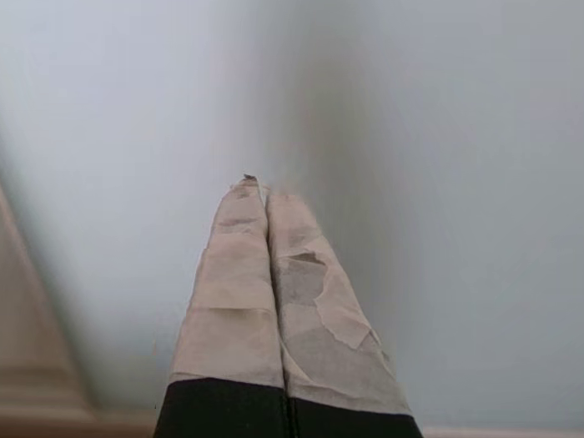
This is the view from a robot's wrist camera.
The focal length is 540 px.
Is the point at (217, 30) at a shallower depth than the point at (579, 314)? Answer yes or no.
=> Yes.
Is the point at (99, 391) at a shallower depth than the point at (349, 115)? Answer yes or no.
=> No.
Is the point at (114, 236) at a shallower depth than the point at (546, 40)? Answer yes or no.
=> No.
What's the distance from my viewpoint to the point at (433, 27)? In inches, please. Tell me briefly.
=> 20.0 inches from the camera.
